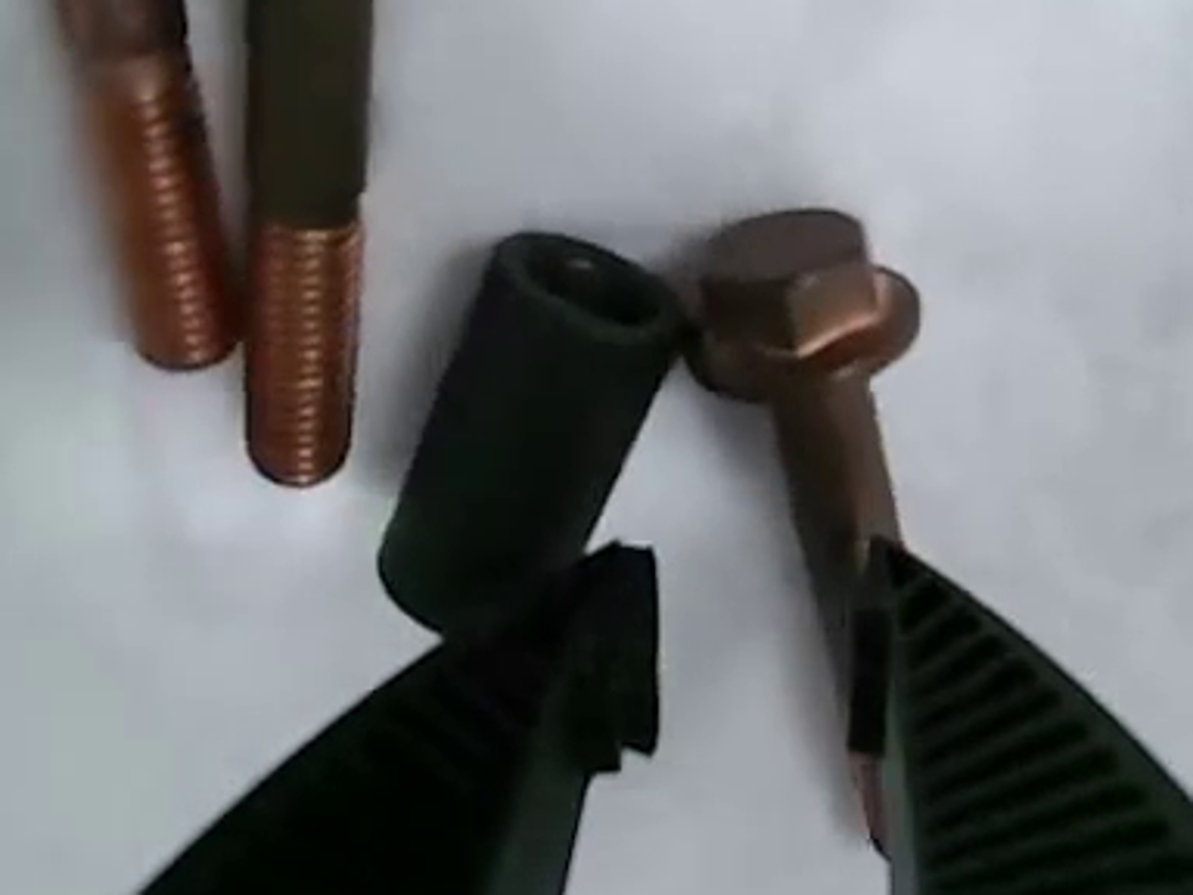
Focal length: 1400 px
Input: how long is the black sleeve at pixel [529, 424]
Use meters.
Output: It measures roughly 0.041 meters.
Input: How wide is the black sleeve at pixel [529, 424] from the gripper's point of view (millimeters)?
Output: Roughly 19 millimeters.
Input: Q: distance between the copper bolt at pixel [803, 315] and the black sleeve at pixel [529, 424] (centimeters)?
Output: I get 2.6 centimeters.
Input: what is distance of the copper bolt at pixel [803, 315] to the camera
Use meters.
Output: I'd say 0.127 meters.
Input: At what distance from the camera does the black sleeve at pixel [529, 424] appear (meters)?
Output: Somewhere near 0.125 meters.
